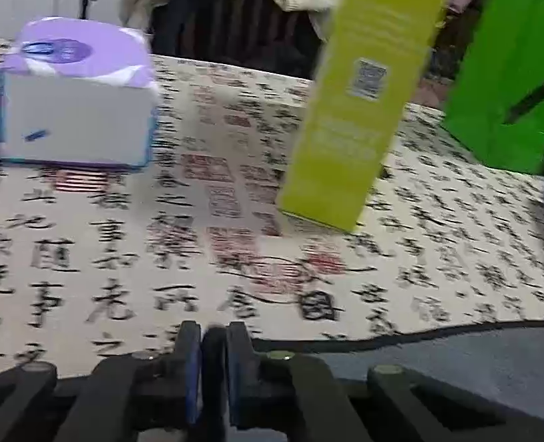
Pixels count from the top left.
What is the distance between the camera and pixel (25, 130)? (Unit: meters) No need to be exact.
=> Approx. 0.26 m
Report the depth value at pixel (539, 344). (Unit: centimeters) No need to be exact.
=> Approx. 25 cm
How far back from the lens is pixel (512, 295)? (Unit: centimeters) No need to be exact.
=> Approx. 30 cm
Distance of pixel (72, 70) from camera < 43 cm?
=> Yes
